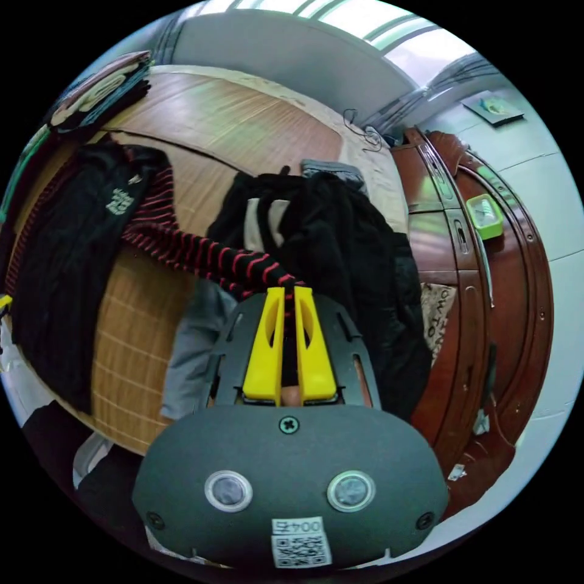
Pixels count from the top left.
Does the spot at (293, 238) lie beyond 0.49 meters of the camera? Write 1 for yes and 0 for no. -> 0
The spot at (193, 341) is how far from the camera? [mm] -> Looks like 224 millimeters.
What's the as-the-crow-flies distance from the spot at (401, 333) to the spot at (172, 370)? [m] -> ~0.50 meters
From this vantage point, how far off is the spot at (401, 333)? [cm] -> The spot at (401, 333) sits about 38 centimeters away.
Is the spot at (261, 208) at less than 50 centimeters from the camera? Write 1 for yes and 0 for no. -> 1
